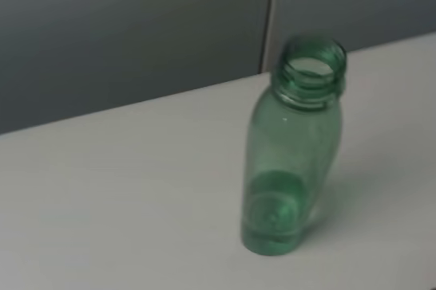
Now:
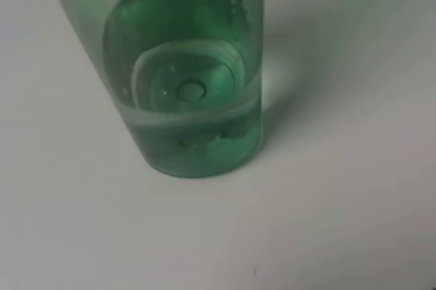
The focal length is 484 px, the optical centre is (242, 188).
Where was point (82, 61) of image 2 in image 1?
[217, 180]
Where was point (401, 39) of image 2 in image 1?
[373, 203]
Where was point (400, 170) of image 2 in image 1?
[359, 267]
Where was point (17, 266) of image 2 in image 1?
[182, 274]
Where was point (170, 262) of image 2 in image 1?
[249, 286]
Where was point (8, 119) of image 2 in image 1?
[180, 202]
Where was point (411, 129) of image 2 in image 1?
[368, 249]
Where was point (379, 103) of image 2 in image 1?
[356, 233]
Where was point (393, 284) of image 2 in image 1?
out of view
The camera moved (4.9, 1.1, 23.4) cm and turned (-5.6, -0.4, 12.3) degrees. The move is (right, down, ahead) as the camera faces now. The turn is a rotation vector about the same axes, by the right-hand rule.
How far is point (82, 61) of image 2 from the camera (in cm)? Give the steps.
In image 1: (217, 180)
Lens distortion: small
With the camera's turn undone = (217, 180) rotated by (5.6, 0.4, -12.3) degrees = (214, 138)
Parallax in x = 214 - 82 = 132 px
Pixels from centre = 214 - 242 = -28 px
Depth = (focal length * move right - pixels from centre * move ahead) / parallax = (484 * 4.9 - (-28) * 23.4) / 132 = (2371.6 - (-655.2)) / 132 = 3026.8 / 132 = 22.9 cm
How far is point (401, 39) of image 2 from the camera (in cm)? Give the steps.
In image 1: (373, 203)
Lens distortion: small
With the camera's turn undone = (373, 203) rotated by (5.6, 0.4, -12.3) degrees = (372, 127)
Parallax in y = 127 - 39 = 88 px
Pixels from centre = 127 - 188 = -61 px
Depth = (focal length * move down - pixels from centre * move ahead) / parallax = (484 * 1.1 - (-61) * 23.4) / 88 = (532.4 - (-1427.4)) / 88 = 1959.8 / 88 = 22.3 cm
